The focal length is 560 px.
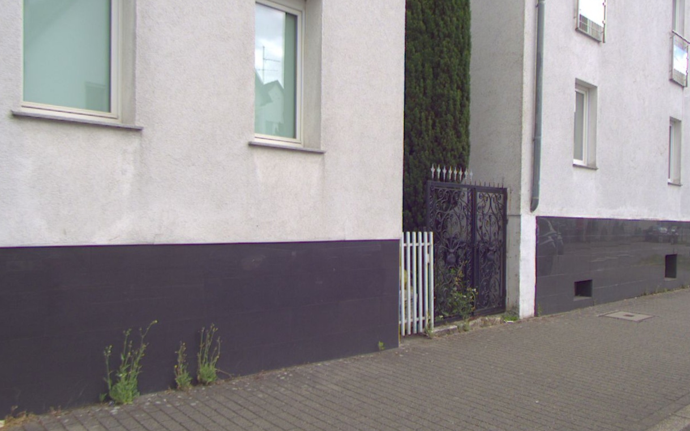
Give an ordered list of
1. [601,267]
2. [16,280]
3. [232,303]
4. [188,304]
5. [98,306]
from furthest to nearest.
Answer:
[601,267] → [232,303] → [188,304] → [98,306] → [16,280]

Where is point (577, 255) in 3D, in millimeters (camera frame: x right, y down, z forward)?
(3818, 647, 9350)

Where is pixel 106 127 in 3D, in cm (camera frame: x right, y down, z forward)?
(-173, -62, 405)

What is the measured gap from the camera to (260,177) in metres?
4.95

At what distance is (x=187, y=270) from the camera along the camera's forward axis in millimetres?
4429

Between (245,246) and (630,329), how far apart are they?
559 cm

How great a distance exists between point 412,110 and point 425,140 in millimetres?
429

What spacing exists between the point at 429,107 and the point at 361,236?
98.8 inches

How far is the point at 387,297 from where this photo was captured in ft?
19.9

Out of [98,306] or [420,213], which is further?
[420,213]

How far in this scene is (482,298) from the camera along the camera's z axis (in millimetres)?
8107

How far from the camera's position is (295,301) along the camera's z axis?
5.18 meters

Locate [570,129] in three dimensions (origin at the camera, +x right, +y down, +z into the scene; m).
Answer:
(3.65, -1.34, 9.22)

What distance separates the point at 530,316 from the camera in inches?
324

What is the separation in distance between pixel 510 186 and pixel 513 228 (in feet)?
1.95

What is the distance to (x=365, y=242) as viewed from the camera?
581 cm

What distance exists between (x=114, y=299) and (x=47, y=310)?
0.46 meters

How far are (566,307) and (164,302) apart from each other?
690cm

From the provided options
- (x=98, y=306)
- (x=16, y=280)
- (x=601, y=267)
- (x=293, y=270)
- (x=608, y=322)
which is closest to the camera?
(x=16, y=280)

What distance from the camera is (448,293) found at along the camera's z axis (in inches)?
302

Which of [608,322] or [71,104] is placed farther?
[608,322]

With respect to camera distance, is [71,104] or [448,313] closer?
[71,104]

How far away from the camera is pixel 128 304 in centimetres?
410
